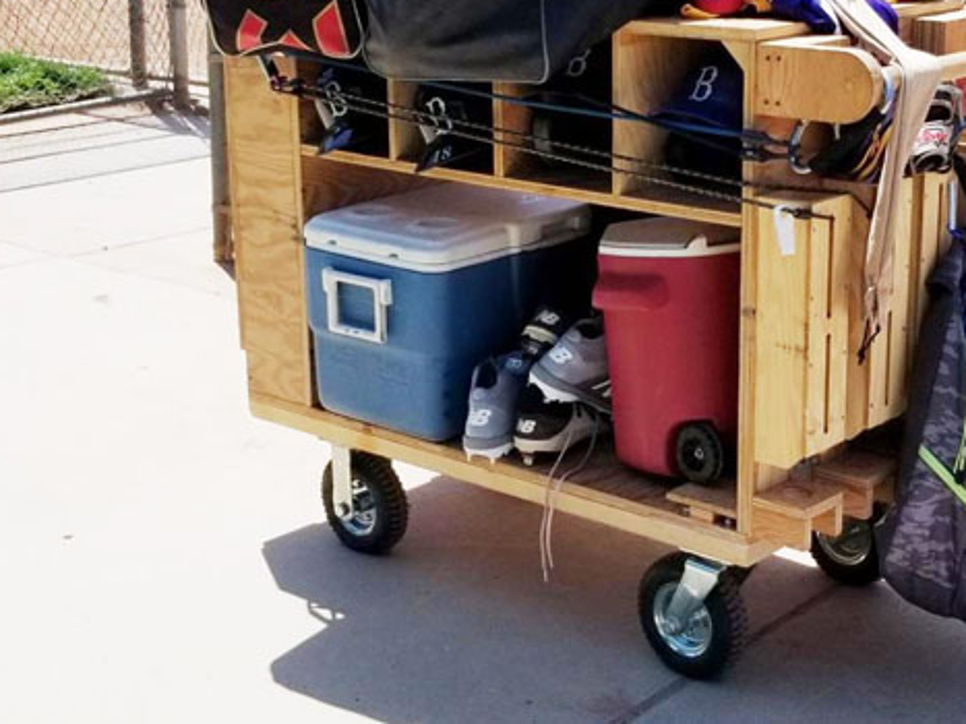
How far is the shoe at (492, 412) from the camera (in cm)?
399.6
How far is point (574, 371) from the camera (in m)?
3.988
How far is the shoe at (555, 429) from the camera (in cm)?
395.3
